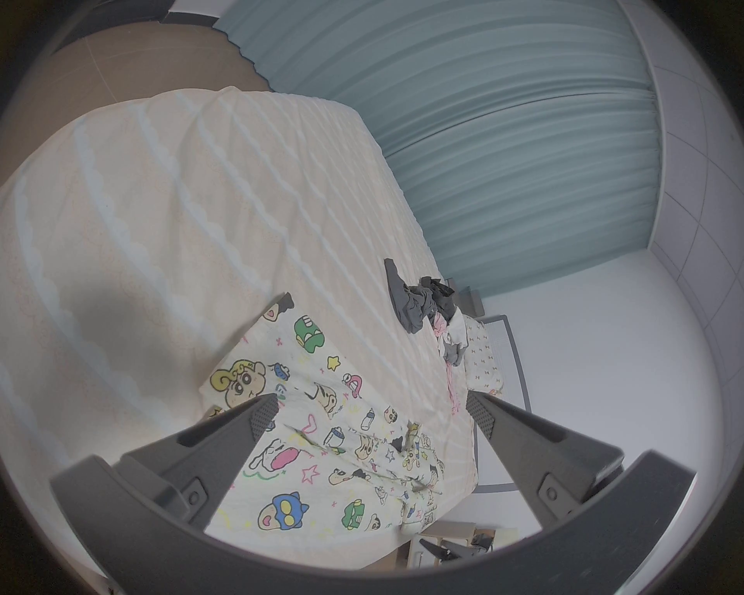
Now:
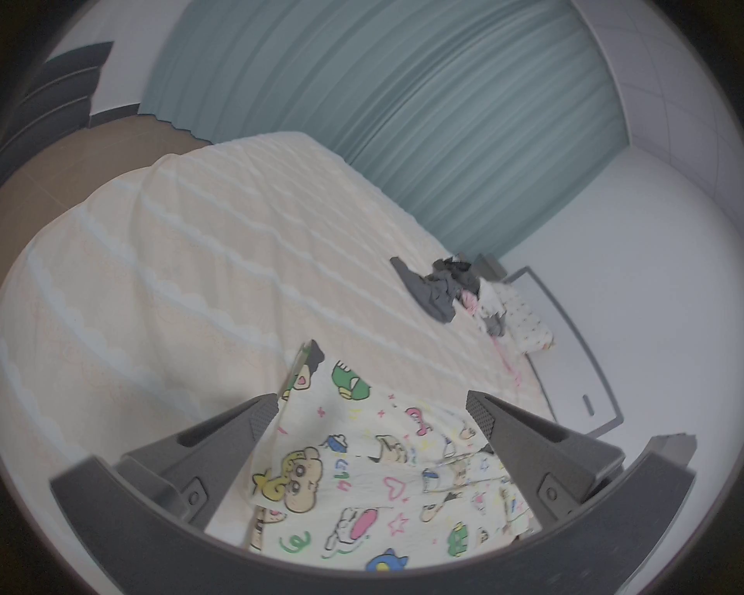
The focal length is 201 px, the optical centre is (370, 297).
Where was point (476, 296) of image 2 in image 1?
[446, 322]
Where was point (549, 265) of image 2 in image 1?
[524, 323]
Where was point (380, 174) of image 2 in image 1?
[407, 179]
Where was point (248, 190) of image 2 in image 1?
[289, 150]
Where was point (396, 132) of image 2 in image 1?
[440, 147]
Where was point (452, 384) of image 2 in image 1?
[394, 385]
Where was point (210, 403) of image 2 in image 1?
[202, 317]
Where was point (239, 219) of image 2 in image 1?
[273, 175]
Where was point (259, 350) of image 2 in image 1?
[254, 290]
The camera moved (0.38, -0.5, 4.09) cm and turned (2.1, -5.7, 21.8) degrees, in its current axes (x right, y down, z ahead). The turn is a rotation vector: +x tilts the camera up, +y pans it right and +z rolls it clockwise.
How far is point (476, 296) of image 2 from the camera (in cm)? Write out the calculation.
Same point in image 1: (446, 322)
Lens distortion: small
Corrected for the turn = (446, 322) rotated by (-2.1, 5.7, -21.8) degrees = (475, 295)
Disparity in x = 475 - 476 = -1 px, too small to triangulate
Depth ~ 76.3 cm
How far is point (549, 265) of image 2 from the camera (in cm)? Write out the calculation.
Same point in image 1: (524, 323)
Lens distortion: too large to triangulate
Depth ~ 138.9 cm
